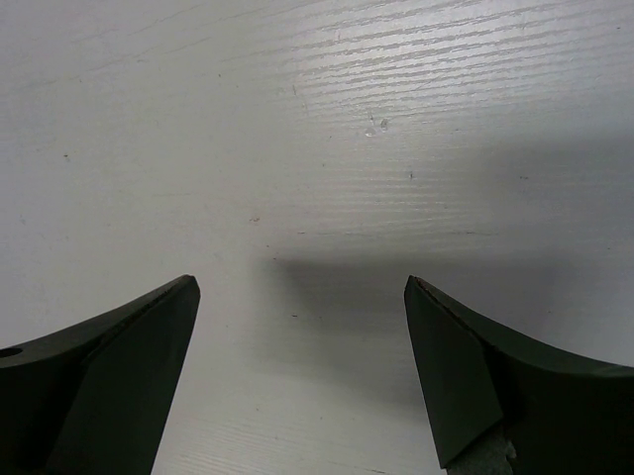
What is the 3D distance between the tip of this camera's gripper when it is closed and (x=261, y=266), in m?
0.052

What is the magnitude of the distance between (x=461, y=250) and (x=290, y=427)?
0.141m

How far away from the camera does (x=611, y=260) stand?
13.8 centimetres

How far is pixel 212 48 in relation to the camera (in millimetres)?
172

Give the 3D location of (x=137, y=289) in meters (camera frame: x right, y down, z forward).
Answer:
(-0.110, 0.028, 0.235)

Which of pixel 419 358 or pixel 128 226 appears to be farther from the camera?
pixel 128 226

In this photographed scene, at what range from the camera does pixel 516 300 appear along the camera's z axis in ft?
0.505

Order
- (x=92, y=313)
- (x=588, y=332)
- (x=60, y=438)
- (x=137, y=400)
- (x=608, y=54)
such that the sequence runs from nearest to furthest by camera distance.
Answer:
(x=60, y=438), (x=137, y=400), (x=608, y=54), (x=588, y=332), (x=92, y=313)

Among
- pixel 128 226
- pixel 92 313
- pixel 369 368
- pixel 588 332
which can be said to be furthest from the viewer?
pixel 92 313

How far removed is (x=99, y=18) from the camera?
18.9cm

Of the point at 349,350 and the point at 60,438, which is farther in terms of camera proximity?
the point at 349,350

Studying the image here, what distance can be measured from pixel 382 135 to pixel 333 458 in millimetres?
175

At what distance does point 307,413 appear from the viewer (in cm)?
21.2

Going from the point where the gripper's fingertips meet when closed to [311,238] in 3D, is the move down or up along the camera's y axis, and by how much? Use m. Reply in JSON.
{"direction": "up", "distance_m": 0.019}

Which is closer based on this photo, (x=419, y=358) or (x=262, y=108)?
(x=419, y=358)

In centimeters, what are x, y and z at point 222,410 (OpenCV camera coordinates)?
(-5.9, 10.3, 23.8)

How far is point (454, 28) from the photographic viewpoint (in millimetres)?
135

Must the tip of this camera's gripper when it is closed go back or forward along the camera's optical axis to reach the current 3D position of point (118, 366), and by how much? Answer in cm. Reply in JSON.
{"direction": "back", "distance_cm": 5.8}

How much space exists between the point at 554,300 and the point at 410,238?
60 millimetres

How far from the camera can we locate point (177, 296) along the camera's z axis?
12.9cm

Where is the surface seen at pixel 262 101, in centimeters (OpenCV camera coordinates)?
(-2.4, -6.3, 17.0)

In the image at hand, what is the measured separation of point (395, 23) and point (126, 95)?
138 millimetres

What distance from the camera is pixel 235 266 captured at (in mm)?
202

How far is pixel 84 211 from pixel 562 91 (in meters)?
0.248

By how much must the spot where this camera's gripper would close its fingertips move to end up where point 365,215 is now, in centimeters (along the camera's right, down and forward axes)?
(2.7, -2.9, 1.8)

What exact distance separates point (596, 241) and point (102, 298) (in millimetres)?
267

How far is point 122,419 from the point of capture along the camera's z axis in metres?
0.093
